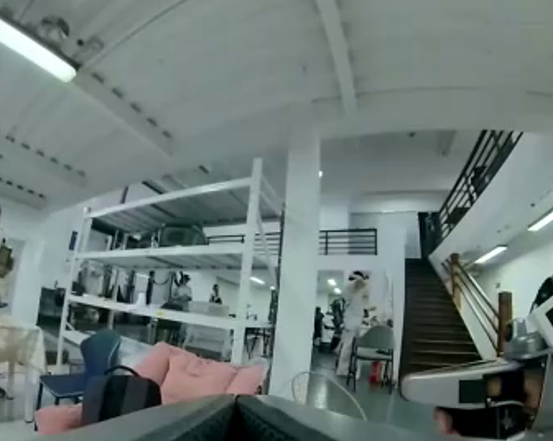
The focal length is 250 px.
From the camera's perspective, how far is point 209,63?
1.835 metres

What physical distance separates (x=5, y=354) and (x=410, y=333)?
173.16 inches

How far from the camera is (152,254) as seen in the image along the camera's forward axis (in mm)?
1564

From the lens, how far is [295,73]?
1.941 metres

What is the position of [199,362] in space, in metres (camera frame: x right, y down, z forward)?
(-0.333, 0.638, 0.956)

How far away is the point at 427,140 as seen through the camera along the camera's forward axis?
6.398m

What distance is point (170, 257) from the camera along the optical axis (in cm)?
178.5

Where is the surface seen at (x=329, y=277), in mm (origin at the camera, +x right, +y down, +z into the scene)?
(1548, 1576, 6969)

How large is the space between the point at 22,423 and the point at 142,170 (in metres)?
3.062

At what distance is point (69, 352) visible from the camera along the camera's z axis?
7.536ft

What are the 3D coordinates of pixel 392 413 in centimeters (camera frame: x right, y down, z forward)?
(121.4, 178.7, 189.7)

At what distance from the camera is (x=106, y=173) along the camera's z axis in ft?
10.765

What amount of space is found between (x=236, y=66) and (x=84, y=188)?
3.240m

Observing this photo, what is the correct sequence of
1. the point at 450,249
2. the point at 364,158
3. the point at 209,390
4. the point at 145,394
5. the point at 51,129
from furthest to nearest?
the point at 364,158
the point at 450,249
the point at 51,129
the point at 209,390
the point at 145,394

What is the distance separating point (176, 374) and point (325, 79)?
229.1 cm

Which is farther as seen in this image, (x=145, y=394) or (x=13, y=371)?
(x=13, y=371)

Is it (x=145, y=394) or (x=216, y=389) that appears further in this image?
(x=216, y=389)

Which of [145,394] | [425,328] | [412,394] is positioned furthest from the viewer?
[425,328]

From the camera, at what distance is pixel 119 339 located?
137.1cm

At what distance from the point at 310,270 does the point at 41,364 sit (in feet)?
6.627

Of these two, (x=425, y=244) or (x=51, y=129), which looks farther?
(x=425, y=244)

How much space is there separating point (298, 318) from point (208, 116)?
6.787 feet

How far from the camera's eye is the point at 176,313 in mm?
1314
